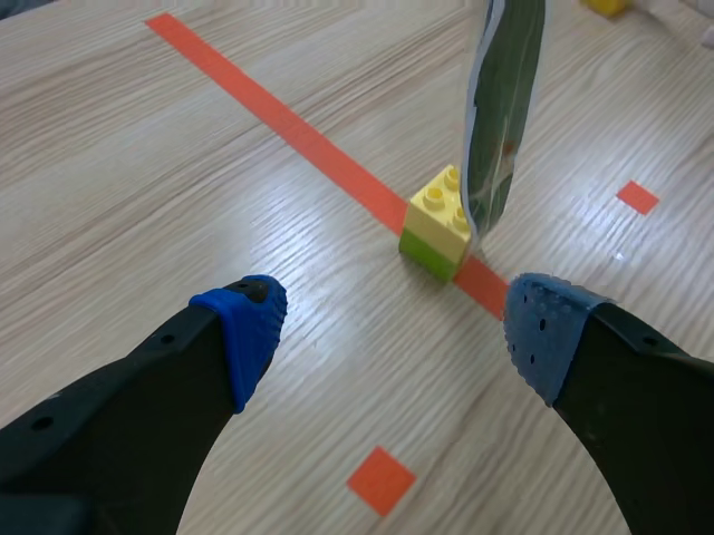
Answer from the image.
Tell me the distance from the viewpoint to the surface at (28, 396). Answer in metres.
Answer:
0.183 metres
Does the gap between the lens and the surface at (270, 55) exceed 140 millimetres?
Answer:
Yes
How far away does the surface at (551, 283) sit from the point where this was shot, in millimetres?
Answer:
115 millimetres
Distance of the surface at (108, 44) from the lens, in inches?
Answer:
11.8 inches
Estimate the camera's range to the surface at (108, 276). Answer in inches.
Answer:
8.4 inches
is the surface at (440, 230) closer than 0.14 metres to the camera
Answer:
No
